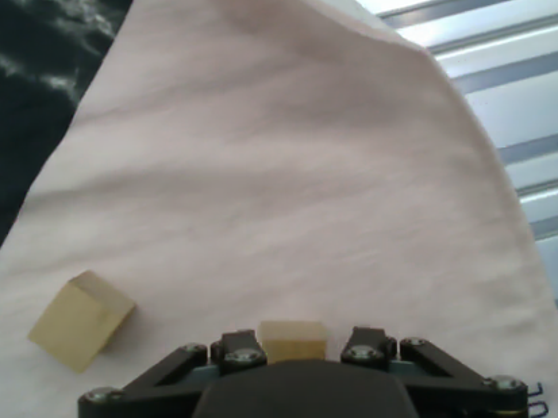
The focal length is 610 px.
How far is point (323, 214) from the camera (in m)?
0.298
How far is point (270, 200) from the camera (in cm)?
29.7
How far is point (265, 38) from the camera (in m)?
0.296
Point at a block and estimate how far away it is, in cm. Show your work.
Location: (87, 311)
Edge pixels: (53, 298), (107, 340)
Size in the image = sqrt((107 - 53)^2 + (340 - 298)^2) = 68 px
Real size ≈ 2.9 cm
Distance from the camera = focal length * real size / size in the image = 610 * 2.9 / 68 = 26.0 cm
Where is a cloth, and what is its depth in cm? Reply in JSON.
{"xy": [273, 186], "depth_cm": 29.7}
